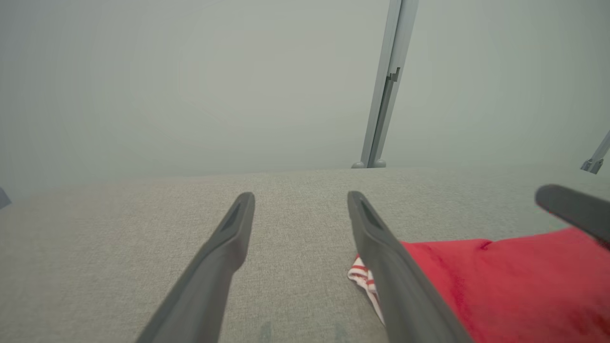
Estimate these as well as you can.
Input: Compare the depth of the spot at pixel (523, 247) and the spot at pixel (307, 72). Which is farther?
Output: the spot at pixel (307, 72)
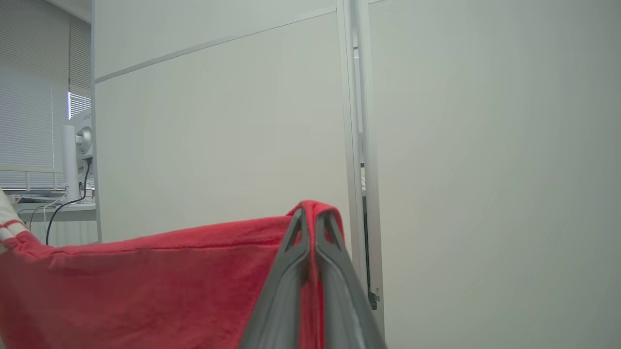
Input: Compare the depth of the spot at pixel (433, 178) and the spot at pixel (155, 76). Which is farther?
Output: the spot at pixel (155, 76)
